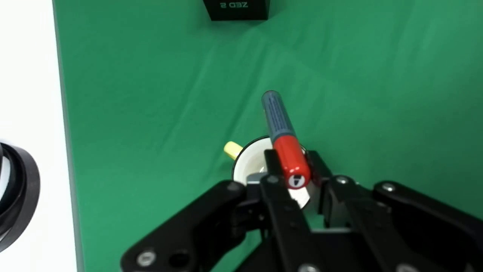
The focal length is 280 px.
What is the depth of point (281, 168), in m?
0.14
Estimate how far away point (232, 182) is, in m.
0.12
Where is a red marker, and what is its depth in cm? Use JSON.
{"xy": [285, 142], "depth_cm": 17.1}
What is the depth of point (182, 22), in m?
0.50
